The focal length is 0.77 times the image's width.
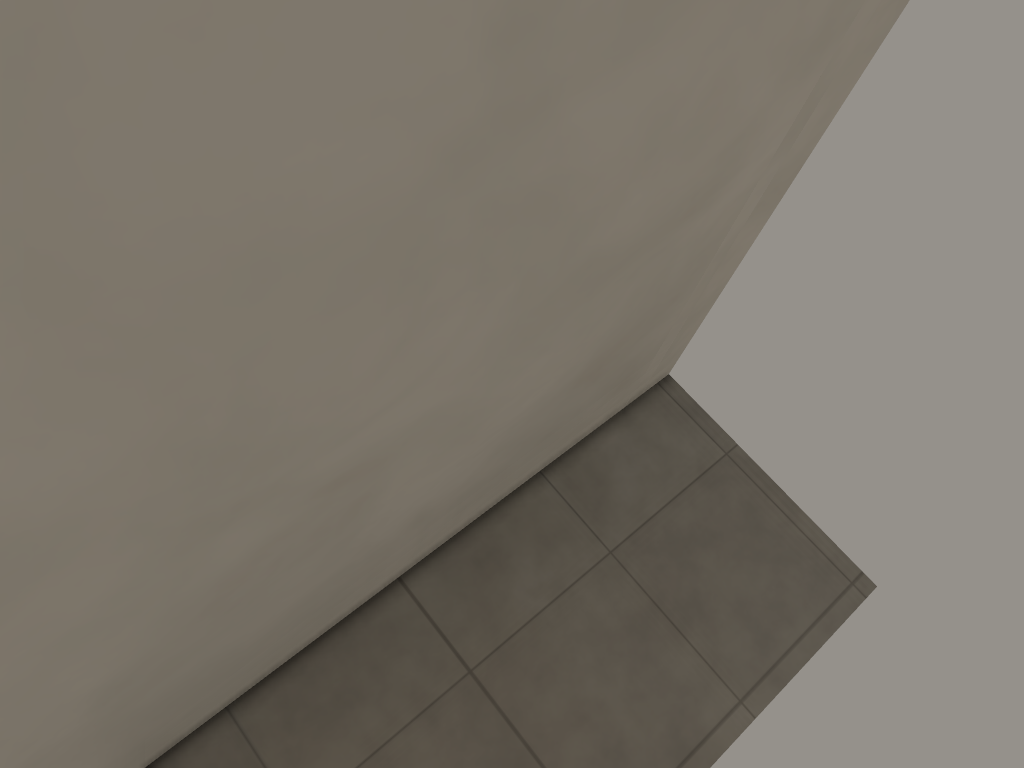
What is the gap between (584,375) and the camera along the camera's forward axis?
1379 mm

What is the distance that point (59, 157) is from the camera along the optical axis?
38.3 centimetres

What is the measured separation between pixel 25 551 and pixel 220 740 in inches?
37.05

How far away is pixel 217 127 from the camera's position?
0.433 meters

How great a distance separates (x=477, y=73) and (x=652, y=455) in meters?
1.352

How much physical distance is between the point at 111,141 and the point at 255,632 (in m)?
0.969

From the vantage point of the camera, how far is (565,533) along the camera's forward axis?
1683 mm

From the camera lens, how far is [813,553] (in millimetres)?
1745

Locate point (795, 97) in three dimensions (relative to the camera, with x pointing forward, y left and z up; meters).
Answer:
(1.032, -0.367, 0.371)

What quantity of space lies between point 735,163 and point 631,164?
29.3 centimetres

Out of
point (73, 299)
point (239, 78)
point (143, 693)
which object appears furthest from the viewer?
point (143, 693)

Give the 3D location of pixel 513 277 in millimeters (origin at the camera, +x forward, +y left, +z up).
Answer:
(856, -2, 114)

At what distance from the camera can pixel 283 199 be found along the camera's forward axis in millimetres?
513

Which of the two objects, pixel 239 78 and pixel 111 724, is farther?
pixel 111 724

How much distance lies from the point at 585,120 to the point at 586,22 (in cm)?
11.7

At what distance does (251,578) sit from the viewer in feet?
3.324

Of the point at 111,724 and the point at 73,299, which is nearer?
the point at 73,299

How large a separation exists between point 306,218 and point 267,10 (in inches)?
6.44

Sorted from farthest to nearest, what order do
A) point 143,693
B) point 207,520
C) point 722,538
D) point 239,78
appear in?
point 722,538, point 143,693, point 207,520, point 239,78

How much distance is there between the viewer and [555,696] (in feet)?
4.995

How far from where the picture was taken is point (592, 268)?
1.001 metres

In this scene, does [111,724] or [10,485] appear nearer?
[10,485]

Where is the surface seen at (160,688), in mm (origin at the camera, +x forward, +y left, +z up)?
(1100, 485, -421)
